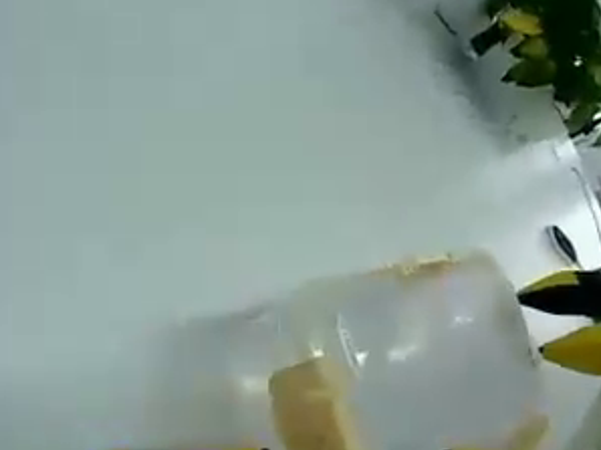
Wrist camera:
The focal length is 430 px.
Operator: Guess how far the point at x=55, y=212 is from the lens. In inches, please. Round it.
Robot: Roughly 6 inches.
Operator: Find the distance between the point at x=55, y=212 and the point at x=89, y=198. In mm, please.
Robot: About 18 millimeters, straight-line.
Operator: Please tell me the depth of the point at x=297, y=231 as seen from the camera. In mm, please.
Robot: About 249 millimeters.
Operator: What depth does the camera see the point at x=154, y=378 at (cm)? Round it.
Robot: 16 centimeters or so.
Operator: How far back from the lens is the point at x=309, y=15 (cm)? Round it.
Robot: Roughly 37 centimeters from the viewpoint.
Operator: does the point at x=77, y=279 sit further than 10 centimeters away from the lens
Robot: Yes.
